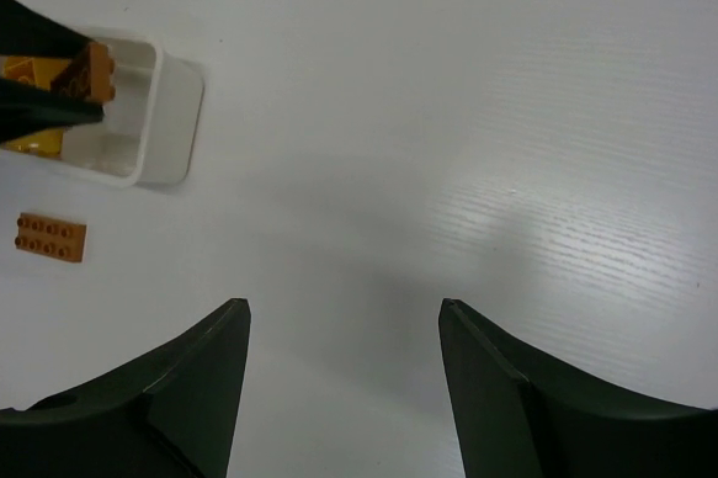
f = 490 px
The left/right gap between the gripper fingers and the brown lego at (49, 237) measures 247 mm to the left.
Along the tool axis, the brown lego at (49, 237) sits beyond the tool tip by 184 mm.
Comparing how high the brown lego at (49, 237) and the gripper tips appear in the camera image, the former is higher.
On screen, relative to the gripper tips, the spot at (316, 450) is lower.
